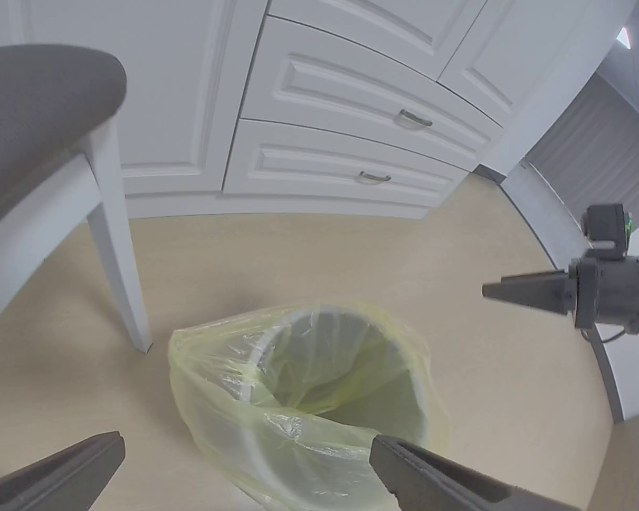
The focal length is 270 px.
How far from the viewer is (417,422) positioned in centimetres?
28.9

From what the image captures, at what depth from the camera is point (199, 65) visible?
36.2 centimetres

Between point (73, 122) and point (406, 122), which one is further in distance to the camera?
point (406, 122)

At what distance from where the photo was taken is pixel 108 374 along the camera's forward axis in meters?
0.333

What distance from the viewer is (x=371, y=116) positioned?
587 mm

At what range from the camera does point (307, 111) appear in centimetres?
51.9

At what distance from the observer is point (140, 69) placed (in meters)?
0.319

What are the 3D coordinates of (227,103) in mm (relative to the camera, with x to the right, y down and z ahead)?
(-145, -270, 437)

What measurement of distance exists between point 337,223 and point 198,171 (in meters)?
0.442

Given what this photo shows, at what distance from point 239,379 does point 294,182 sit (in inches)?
20.90

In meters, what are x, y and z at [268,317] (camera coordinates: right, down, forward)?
(-0.052, 0.064, 0.277)

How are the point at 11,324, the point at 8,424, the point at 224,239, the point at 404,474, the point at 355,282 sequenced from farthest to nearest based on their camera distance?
the point at 355,282
the point at 224,239
the point at 11,324
the point at 8,424
the point at 404,474

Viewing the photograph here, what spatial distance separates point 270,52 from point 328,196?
1.369ft

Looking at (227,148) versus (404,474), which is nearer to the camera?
(404,474)

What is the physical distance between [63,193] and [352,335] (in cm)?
32.7

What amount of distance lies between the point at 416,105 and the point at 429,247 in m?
0.533

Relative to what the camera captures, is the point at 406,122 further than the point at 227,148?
Yes

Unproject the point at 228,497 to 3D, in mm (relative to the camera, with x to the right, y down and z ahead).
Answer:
(-122, 377, 307)

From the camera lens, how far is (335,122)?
1.858 ft

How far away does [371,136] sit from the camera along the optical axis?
2.090 feet

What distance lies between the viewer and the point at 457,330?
0.811m

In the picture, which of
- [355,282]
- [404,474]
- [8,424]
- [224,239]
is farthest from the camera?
[355,282]

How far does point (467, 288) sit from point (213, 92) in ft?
3.253
